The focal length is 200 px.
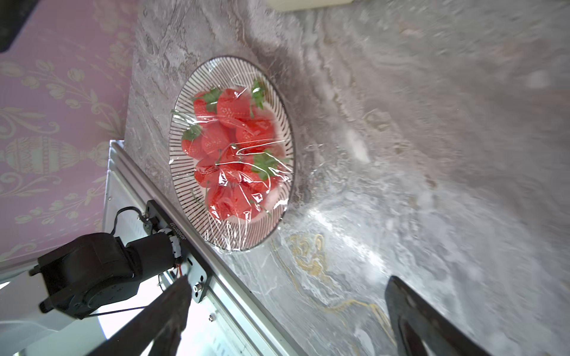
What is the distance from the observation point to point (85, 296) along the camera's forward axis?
23.7 centimetres

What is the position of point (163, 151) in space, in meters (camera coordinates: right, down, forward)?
(-0.221, -0.039, 0.361)

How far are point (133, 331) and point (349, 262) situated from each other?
0.595 ft

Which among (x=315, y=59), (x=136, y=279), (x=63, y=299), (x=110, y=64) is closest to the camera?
(x=315, y=59)

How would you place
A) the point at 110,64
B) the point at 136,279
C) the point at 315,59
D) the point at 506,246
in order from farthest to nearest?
the point at 110,64, the point at 136,279, the point at 315,59, the point at 506,246

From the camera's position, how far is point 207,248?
32.5 centimetres

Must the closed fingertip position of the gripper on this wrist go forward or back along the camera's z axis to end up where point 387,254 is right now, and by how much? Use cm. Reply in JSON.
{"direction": "forward", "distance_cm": 8.5}

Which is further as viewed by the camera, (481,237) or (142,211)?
(142,211)

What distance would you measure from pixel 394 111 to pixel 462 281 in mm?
135

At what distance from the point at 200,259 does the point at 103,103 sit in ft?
1.300

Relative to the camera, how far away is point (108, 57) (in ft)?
1.347

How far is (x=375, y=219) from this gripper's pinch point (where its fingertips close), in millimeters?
121

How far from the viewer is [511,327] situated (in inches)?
5.59

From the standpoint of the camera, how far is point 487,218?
0.469ft

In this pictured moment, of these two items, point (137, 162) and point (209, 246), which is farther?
point (137, 162)

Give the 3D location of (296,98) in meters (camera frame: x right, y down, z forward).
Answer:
(0.012, -0.076, 0.213)

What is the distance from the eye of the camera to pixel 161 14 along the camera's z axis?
325mm

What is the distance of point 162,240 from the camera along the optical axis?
0.334m

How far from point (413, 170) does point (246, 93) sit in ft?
0.568

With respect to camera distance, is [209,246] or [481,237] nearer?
[481,237]

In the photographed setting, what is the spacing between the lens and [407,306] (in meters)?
0.078

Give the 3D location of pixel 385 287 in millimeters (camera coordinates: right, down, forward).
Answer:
(92, 97, 184)

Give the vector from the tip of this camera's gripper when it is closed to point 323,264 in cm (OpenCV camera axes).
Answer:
(4.0, 4.0, 12.0)

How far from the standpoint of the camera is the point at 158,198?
0.387 metres

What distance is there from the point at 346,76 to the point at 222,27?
0.596ft

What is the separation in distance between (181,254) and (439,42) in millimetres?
415

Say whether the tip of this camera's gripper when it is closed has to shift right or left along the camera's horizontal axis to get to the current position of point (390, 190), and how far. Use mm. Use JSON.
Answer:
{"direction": "right", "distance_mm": 91}
